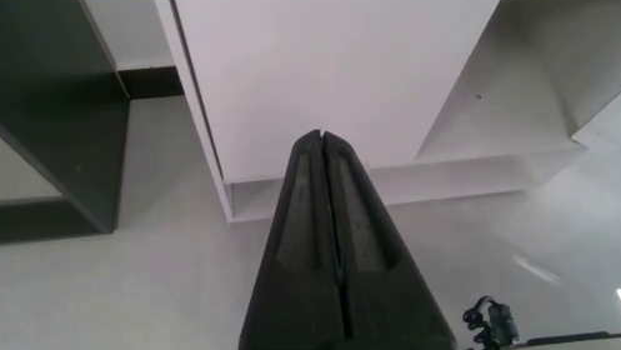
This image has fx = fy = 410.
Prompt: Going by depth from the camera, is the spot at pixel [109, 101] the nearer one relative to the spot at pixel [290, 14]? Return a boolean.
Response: false

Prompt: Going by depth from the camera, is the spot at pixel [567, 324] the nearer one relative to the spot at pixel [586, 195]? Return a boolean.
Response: true

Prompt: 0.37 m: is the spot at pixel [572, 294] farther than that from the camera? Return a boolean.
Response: true

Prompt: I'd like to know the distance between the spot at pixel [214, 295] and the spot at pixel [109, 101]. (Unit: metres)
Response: 0.387 m

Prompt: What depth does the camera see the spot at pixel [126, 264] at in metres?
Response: 0.668 m

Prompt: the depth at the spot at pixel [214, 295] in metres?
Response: 0.659 m

